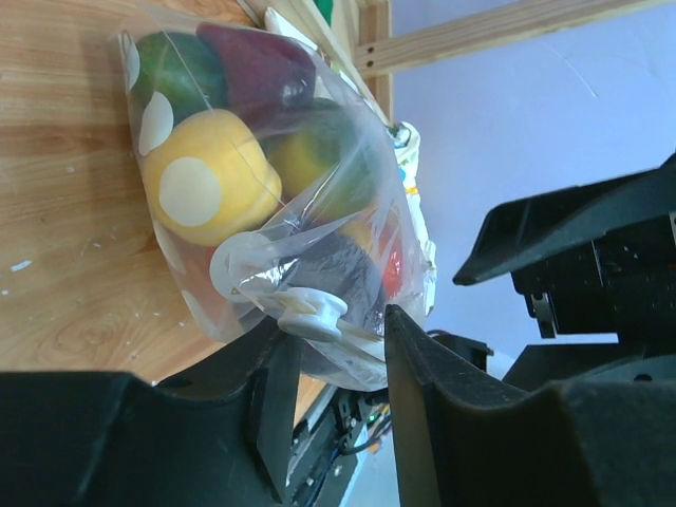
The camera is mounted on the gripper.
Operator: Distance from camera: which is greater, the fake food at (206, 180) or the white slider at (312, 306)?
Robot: The fake food is further away.
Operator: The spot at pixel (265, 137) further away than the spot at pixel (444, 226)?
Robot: No
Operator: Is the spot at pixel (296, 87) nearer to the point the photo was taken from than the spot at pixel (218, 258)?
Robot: No
